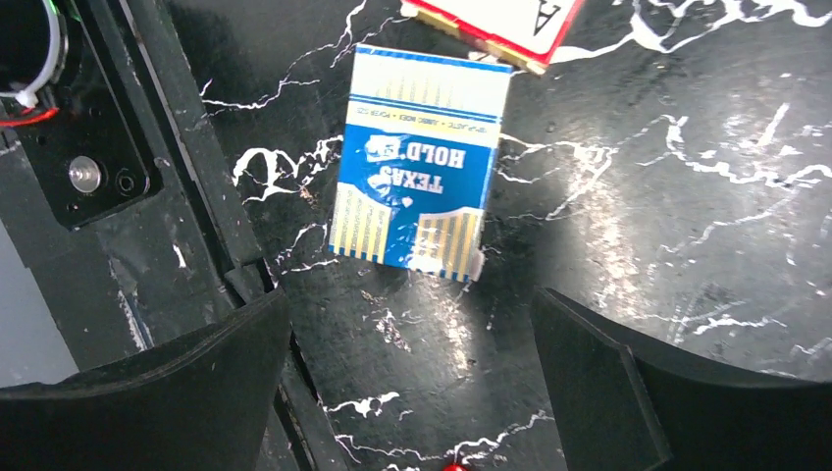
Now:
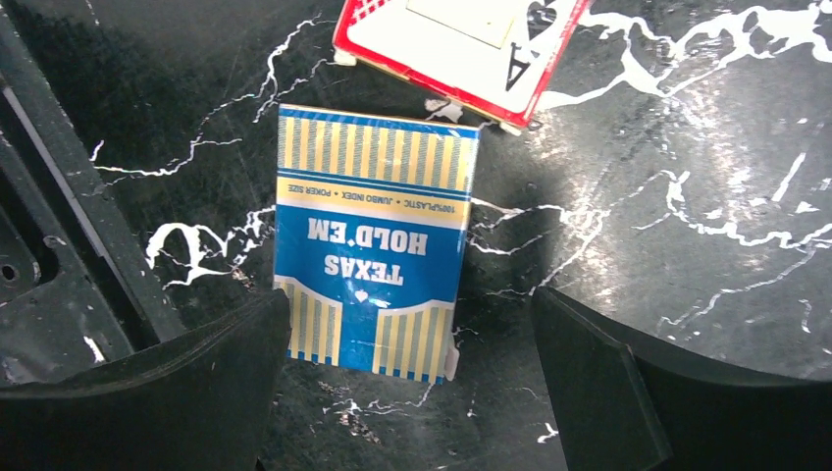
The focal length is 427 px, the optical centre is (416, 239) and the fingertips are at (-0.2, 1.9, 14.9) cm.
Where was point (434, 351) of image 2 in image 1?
[464, 252]
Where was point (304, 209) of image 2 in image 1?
[367, 128]
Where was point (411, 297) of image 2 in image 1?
[448, 204]
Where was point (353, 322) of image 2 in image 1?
[398, 224]
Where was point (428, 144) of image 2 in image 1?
[470, 76]
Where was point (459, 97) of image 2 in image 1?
[495, 41]
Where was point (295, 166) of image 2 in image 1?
[364, 93]
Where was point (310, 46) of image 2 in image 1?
[381, 7]
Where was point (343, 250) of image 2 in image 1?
[396, 163]
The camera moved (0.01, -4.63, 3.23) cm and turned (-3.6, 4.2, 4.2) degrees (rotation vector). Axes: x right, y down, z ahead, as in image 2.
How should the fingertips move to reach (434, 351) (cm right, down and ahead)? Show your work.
Match in image 1: (464, 252)
Lens distortion: small
With the camera's turn undone = (464, 252) rotated by (3.6, -4.2, -4.2) degrees = (432, 223)
Parallax in y = 223 − 351 = -128 px
Pixels from centre = 223 − 239 = -16 px
Depth = (focal length × move down − pixels from centre × move ahead) / parallax = (427 × (-4.63) − (-16) × 3.23) / (-128) = (-1977.01 − (-51.68)) / (-128) = -1925.33 / (-128) = 15.0 cm
Right of the camera = (x − centre x) × depth / focal length = (434 − 416) × 15.0 / 427 = 0.6 cm
Down from the camera = (y − centre y) × depth / focal length = (351 − 239) × 15.0 / 427 = 3.9 cm
From the fingertips = (right, down, depth) − fingertips = (0.6, 3.9, 15.0) − (-0.2, 1.9, 14.9) = (0.8, 2.0, 0.1) cm
Between the fingers? maybe
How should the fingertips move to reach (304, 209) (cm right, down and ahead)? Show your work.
Match in image 1: (367, 128)
Lens distortion: small
With the camera's turn undone = (367, 128) rotated by (3.6, -4.2, -4.2) degrees = (324, 103)
Parallax in y = 103 − 209 = -106 px
Pixels from centre = 103 − 239 = -136 px
Depth = (focal length × move down − pixels from centre × move ahead) / parallax = (427 × (-4.63) − (-136) × 3.23) / (-106) = (-1977.01 − (-439.28)) / (-106) = -1537.73 / (-106) = 14.5 cm
Right of the camera = (x − centre x) × depth / focal length = (304 − 416) × 14.5 / 427 = -3.8 cm
Down from the camera = (y − centre y) × depth / focal length = (209 − 239) × 14.5 / 427 = -1.0 cm
From the fingertips = (right, down, depth) − fingertips = (-3.8, -1.0, 14.5) − (-0.2, 1.9, 14.9) = (-3.6, -2.9, -0.4) cm
Between the fingers? no
